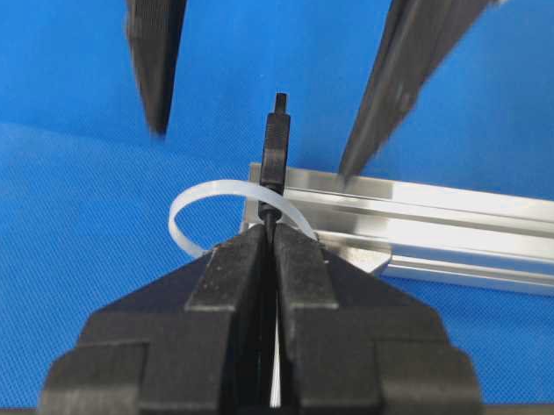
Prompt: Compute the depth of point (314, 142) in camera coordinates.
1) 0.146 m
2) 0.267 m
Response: 2

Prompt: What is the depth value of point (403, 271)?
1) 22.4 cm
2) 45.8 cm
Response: 1

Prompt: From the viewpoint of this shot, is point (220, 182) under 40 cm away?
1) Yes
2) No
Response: 1

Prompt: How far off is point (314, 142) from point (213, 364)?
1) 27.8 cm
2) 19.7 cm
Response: 2

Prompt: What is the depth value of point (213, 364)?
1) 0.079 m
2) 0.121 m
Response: 1

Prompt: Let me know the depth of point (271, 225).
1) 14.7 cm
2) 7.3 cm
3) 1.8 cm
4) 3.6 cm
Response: 1

